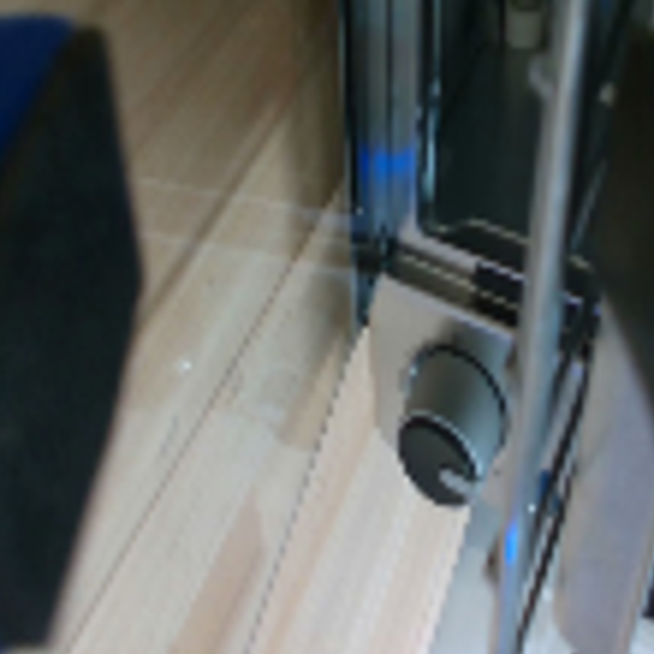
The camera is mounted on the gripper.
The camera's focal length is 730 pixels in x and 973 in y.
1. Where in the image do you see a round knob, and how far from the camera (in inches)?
(454, 419), 9.7 inches
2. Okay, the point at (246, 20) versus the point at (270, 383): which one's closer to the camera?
point at (246, 20)
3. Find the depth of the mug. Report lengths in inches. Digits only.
not found
